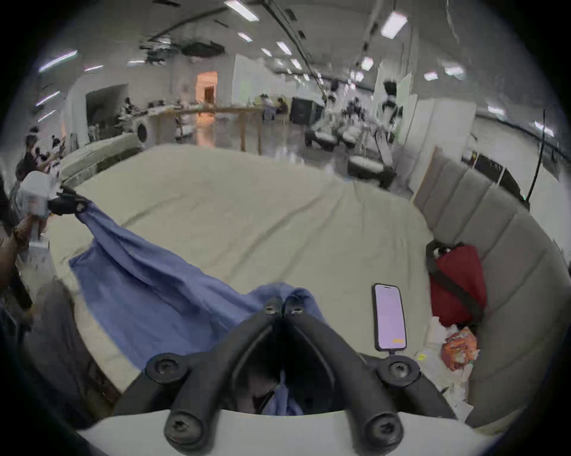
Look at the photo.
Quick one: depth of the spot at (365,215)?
approx. 23.3 in
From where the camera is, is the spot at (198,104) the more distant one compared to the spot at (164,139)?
no
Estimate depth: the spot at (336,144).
approx. 131.2 in
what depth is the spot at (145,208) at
approx. 17.2 in
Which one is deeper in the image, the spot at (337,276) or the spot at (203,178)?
the spot at (203,178)
